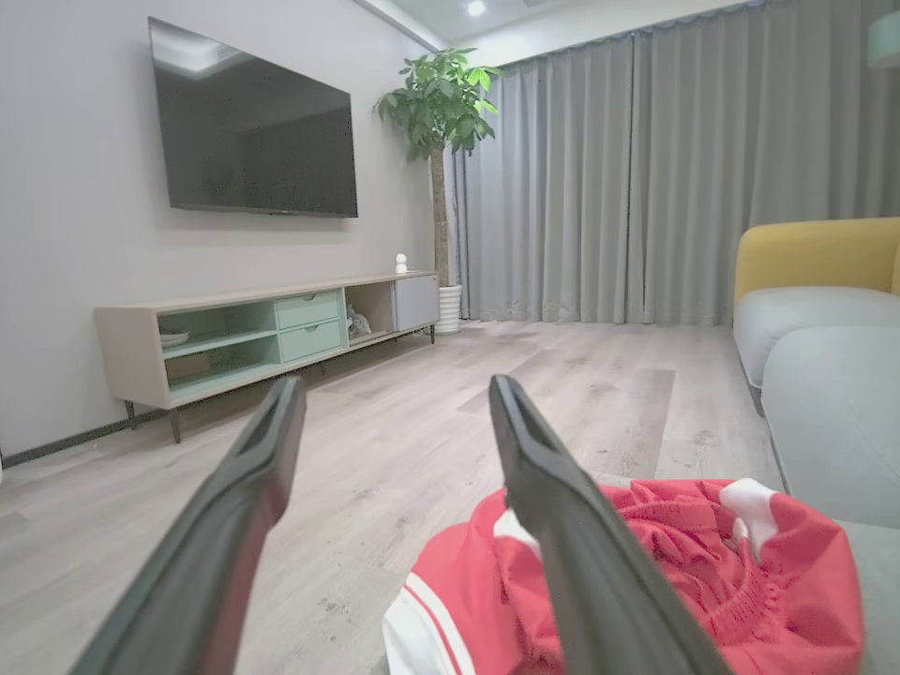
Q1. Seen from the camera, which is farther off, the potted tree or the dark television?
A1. The potted tree

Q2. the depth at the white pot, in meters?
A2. Roughly 3.49 meters

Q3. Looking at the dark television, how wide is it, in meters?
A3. Roughly 0.74 meters

